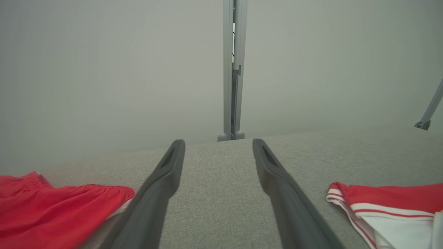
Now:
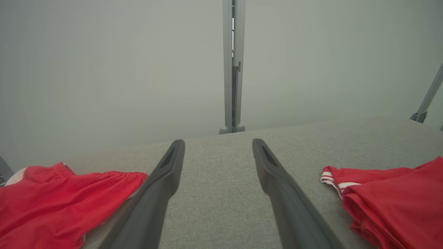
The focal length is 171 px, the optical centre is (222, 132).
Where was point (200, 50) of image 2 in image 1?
[198, 51]
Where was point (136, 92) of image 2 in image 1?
[130, 94]
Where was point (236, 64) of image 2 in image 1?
[236, 67]
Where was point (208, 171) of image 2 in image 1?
[205, 185]
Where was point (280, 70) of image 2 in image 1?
[282, 75]
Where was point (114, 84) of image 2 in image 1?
[106, 85]
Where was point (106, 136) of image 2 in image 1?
[96, 141]
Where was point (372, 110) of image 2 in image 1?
[375, 118]
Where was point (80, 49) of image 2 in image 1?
[70, 47]
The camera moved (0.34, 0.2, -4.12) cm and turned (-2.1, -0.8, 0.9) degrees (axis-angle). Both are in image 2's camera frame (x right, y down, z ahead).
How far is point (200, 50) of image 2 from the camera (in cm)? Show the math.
Match in image 1: (198, 51)
Lens distortion: small
Corrected for the turn = (198, 51) rotated by (2.1, 0.8, -0.9) degrees = (199, 44)
Disparity in y = 44 - 50 = -6 px, too small to triangulate
Depth ~ 58.1 cm
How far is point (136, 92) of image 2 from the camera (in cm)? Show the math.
Match in image 1: (130, 94)
Lens distortion: small
Corrected for the turn = (130, 94) rotated by (2.1, 0.8, -0.9) degrees = (132, 89)
Disparity in x = 132 - 136 = -4 px, too small to triangulate
Depth ~ 61.4 cm
